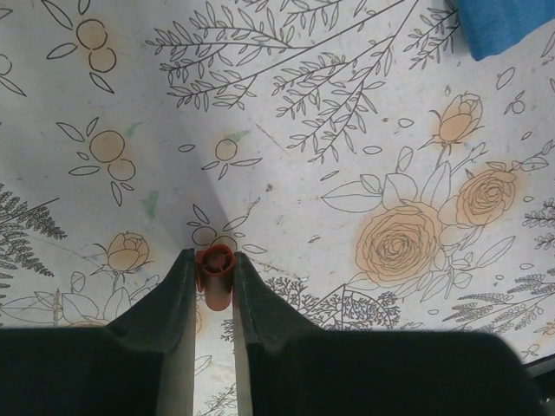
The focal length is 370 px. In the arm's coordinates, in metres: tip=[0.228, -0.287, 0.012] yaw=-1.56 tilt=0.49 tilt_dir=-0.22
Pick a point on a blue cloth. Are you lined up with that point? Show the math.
Blue cloth: pixel (498, 21)
Going straight down, the gripper lands at: (217, 258)
Error right in the image ≈ 0.090 m
Error up in the image ≈ 0.086 m
Image right, in the arm's axes = (cos(yaw), sin(yaw)) = (cos(-1.56), sin(-1.56)) = (0.011, -1.000)
Image up, in the arm's axes = (-sin(yaw), cos(yaw)) = (1.000, 0.011)
Move = error right × image right + error up × image up = 0.090 × (0.011, -1.000) + 0.086 × (1.000, 0.011) = (0.087, -0.089) m
New position = tip + move = (0.228, -0.287) + (0.087, -0.089) = (0.315, -0.376) m
Length of the move = √(0.087² + (-0.089)²) = 0.124 m
Lined up (within 0.02 m)? 0.124 ≥ 0.02, so no
